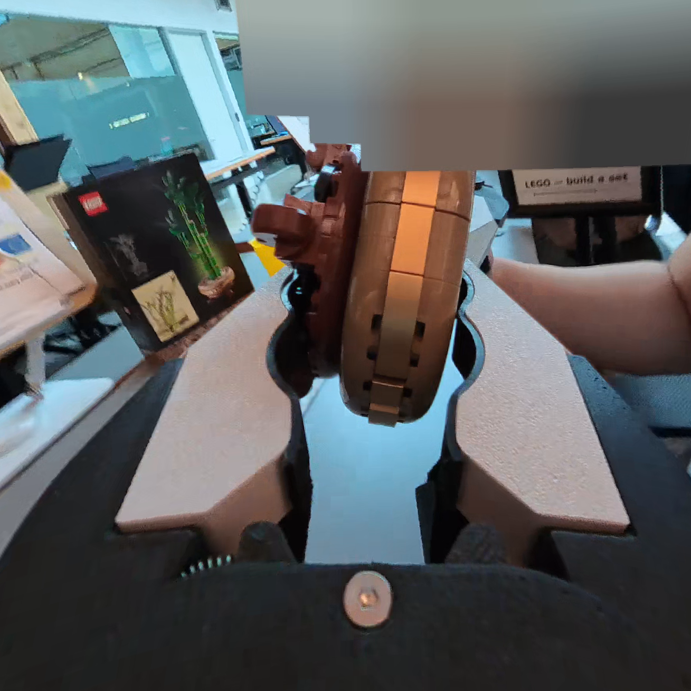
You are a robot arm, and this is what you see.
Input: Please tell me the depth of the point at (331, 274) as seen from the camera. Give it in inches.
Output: I'd say 4.2 inches.
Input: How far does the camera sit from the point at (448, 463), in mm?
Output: 76 millimetres or so.
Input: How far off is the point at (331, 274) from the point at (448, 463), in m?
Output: Close to 0.055 metres.
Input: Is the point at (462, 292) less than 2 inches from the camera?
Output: no
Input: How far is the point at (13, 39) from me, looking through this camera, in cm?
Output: I'd estimate 405.9 centimetres.
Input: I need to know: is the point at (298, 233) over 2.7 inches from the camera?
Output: yes
